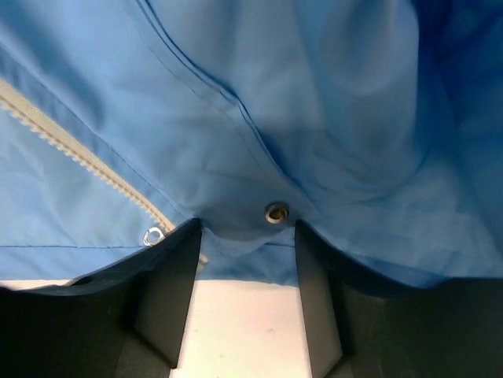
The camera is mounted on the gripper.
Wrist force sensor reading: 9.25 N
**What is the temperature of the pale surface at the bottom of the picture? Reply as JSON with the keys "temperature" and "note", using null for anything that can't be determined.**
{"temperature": null, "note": "The photo can't show how warm or cold the surface is."}

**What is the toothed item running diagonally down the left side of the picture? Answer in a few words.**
A cream-coloured zipper

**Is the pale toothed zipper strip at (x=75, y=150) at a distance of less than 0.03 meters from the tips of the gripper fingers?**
no

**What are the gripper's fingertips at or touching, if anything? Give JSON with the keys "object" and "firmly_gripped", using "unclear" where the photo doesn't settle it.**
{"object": "lower edge of the blue fabric", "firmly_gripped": "unclear"}

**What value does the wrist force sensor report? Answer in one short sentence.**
The wrist force sensor reads 9.25 N.

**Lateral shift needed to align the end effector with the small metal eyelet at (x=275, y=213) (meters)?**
right: 0.014

